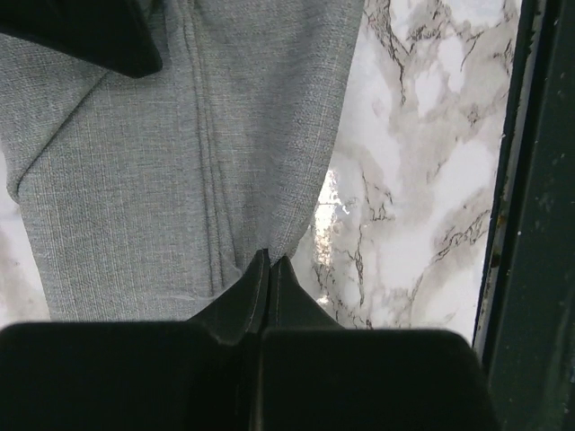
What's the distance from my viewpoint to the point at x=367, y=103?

0.178 metres

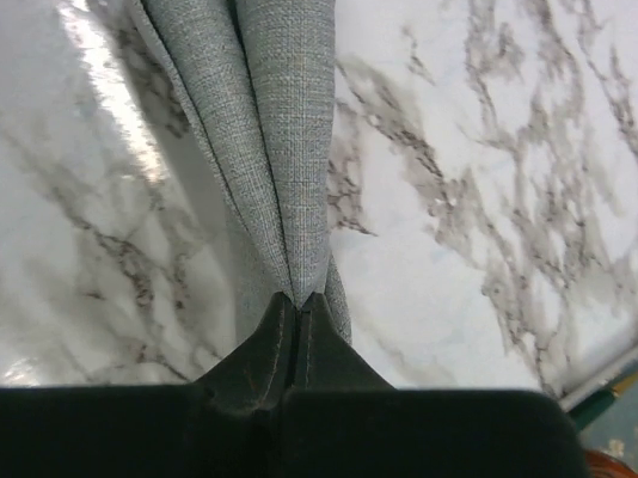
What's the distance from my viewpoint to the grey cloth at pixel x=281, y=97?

0.137 metres

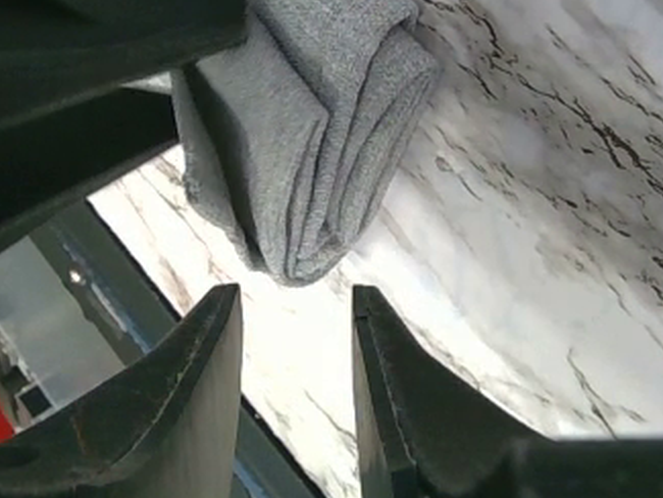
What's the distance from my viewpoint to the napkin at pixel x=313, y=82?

0.160 metres

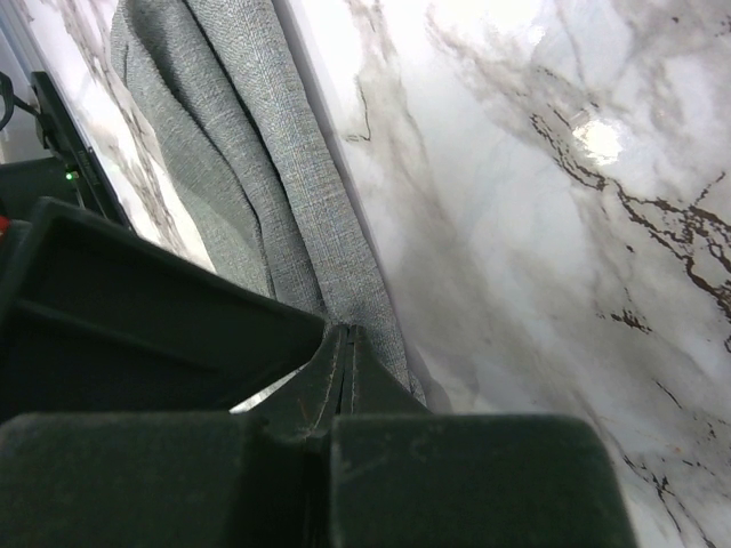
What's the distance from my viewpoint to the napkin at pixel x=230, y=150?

0.160 metres

